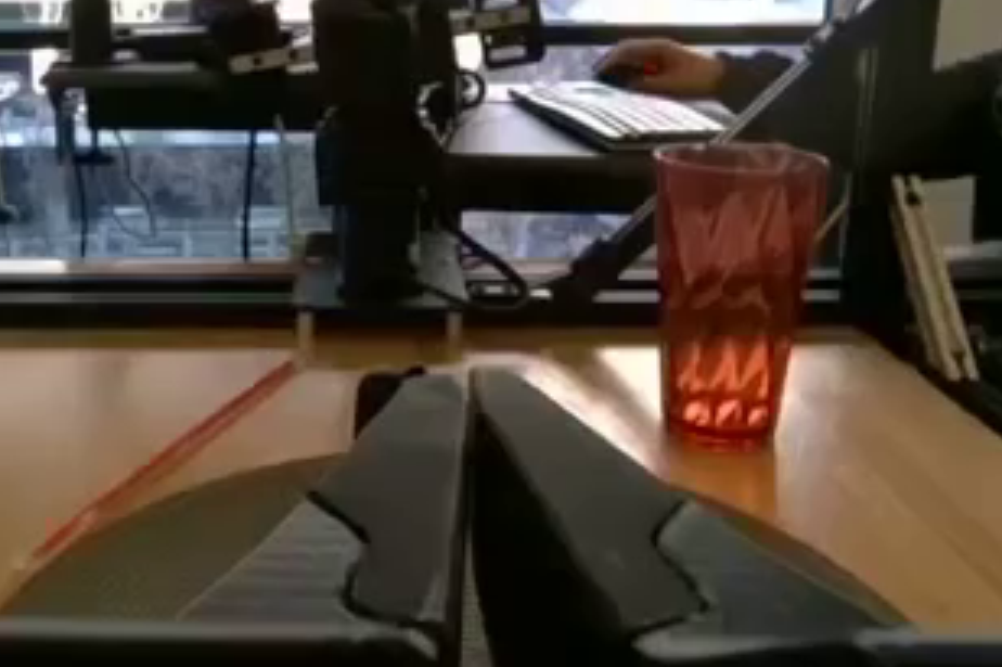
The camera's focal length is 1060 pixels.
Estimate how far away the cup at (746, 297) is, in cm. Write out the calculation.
True span ≈ 7.4 cm
Edges: (662, 297), (801, 297)
Apparent span = 801 − 662 = 139 px
Distance from the camera = focal length × true span / apparent span = 1060 × 7.4 / 139 = 56.4 cm
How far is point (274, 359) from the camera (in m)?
0.730
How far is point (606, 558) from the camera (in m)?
0.065
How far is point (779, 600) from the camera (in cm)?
6.0
